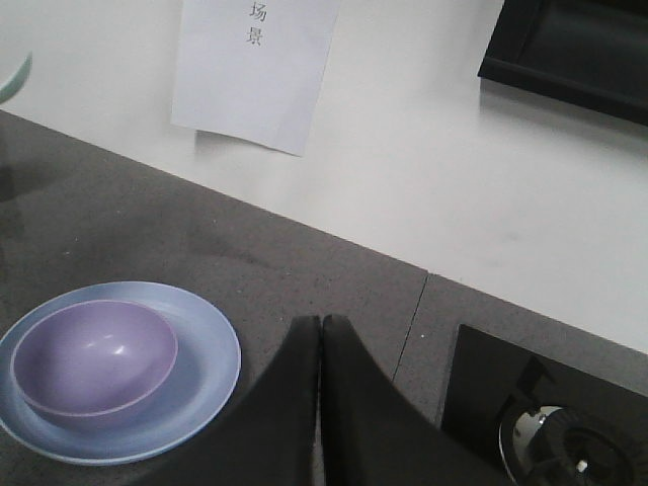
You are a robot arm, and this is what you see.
Query: Check whether the distance from the camera to the point at (424, 402) is below 0.42 metres.
(a) No
(b) Yes
Result: a
Query: What's the distance from my viewpoint to the point at (586, 225)?
(a) 0.359 metres
(b) 0.634 metres
(c) 0.203 metres
Result: b
Query: which one closer to camera, the point at (132, 223) or the point at (310, 409)?
(a) the point at (132, 223)
(b) the point at (310, 409)
Result: b
Query: depth of the point at (527, 331)
(a) 0.665 metres
(b) 2.153 metres
(c) 0.983 metres
(d) 1.455 metres
Result: a
